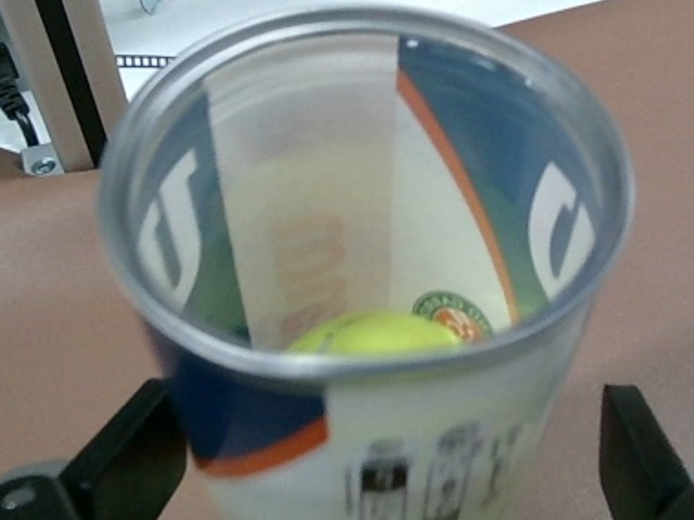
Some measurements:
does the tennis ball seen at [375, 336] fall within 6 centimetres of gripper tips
Yes

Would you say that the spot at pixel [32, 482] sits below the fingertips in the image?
Yes

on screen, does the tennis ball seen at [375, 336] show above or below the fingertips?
Above

